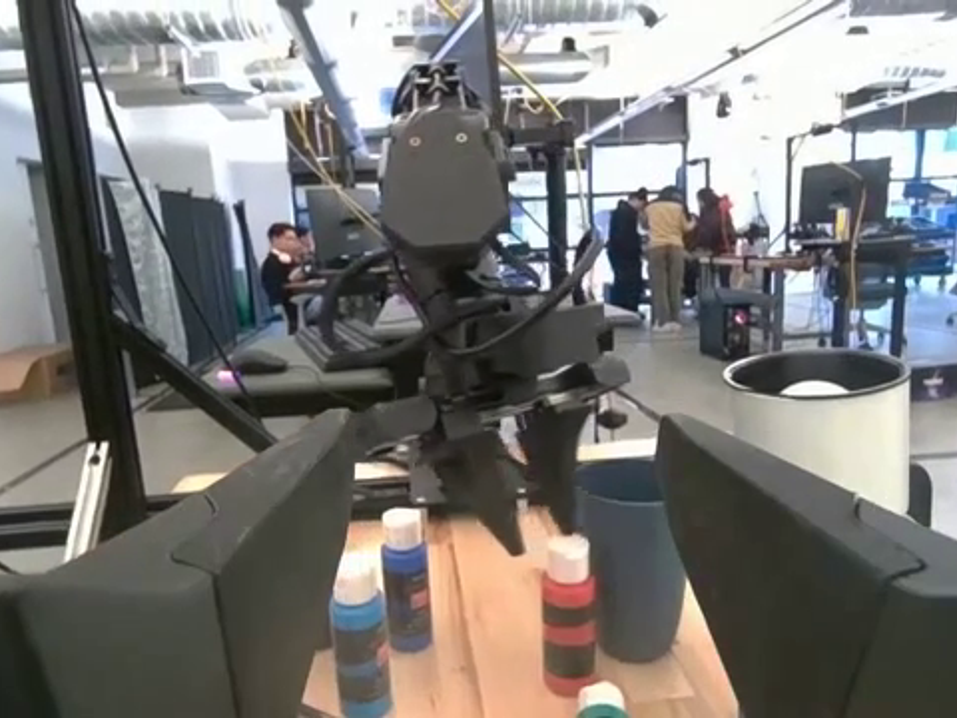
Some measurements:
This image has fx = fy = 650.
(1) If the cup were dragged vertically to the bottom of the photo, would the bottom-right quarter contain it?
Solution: Yes
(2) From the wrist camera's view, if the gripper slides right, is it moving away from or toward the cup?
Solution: Toward
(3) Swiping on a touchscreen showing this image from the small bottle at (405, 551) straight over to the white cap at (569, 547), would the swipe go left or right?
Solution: Right
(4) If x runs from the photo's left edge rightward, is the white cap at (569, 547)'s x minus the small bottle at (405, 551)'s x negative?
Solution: No
